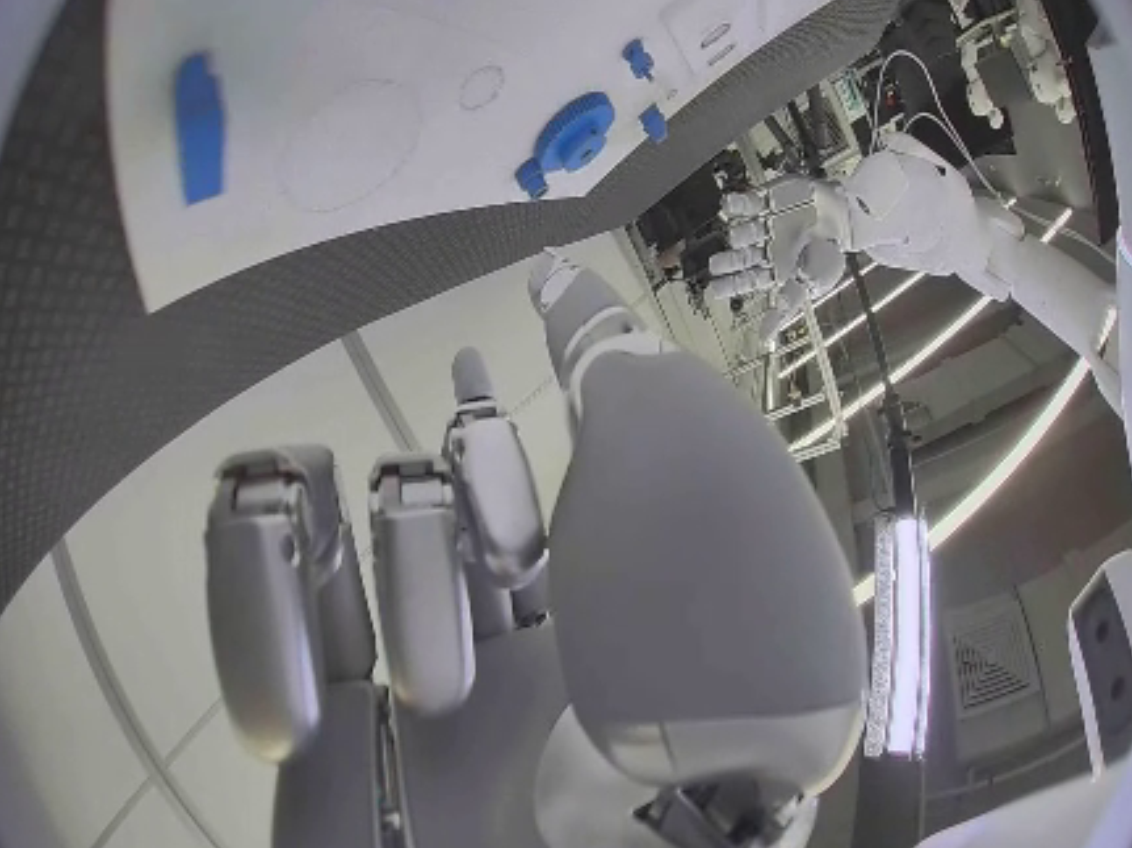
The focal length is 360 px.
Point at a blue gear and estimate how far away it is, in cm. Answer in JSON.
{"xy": [573, 137], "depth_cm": 21.1}
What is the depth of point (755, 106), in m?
0.42
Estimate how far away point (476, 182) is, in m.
0.22
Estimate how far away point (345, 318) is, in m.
0.27
